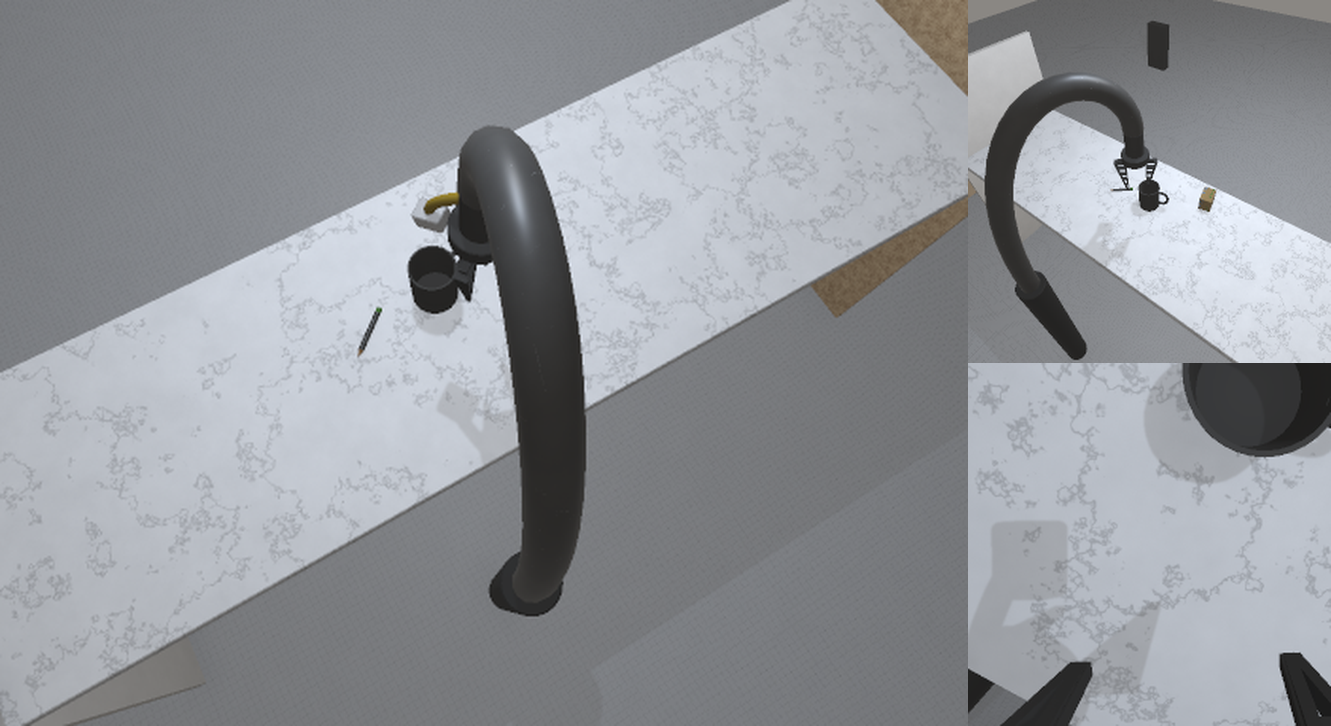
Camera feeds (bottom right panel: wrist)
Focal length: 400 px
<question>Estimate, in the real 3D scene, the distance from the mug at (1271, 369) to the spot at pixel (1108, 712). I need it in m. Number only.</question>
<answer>0.284</answer>
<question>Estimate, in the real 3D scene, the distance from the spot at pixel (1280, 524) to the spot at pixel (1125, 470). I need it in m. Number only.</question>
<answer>0.116</answer>
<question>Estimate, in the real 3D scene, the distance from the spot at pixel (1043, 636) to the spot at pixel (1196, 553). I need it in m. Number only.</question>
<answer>0.133</answer>
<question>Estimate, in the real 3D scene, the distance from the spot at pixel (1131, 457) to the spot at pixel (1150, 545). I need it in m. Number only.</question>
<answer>0.063</answer>
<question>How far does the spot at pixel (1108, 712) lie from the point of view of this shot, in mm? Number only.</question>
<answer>337</answer>
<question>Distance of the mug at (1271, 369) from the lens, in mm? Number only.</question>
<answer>249</answer>
